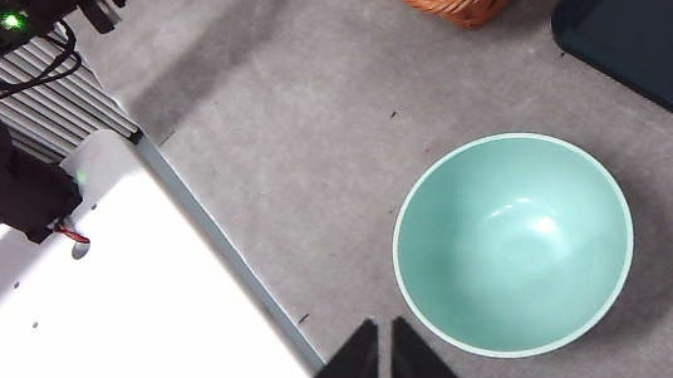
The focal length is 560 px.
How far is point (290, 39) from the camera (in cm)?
48.2
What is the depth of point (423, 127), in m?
0.397
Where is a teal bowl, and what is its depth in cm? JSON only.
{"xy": [515, 234], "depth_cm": 34.0}
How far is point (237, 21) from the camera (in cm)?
51.7
